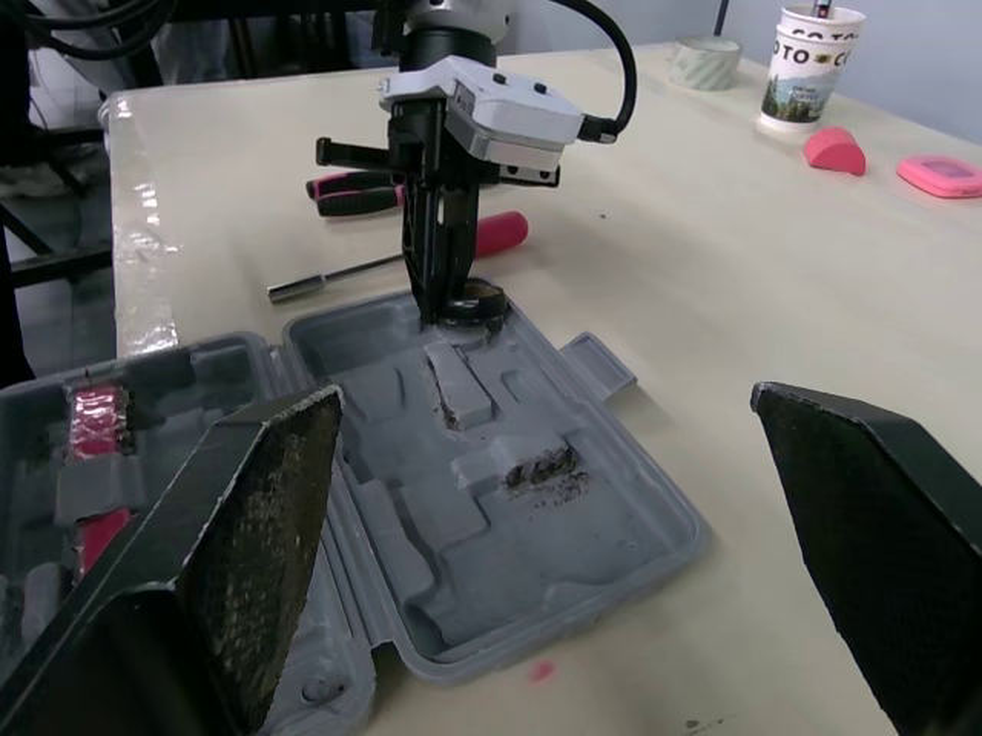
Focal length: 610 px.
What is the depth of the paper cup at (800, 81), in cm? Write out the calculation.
True span ≈ 5.7 cm
Edges: (769, 75), (834, 88)
Apparent span = √((834 − 769)² + (88 − 75)²) = 66 px
Depth = focal length × true span / apparent span = 610 × 5.7 / 66 = 52.7 cm
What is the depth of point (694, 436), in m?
0.28
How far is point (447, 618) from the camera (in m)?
0.21
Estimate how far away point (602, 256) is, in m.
0.40
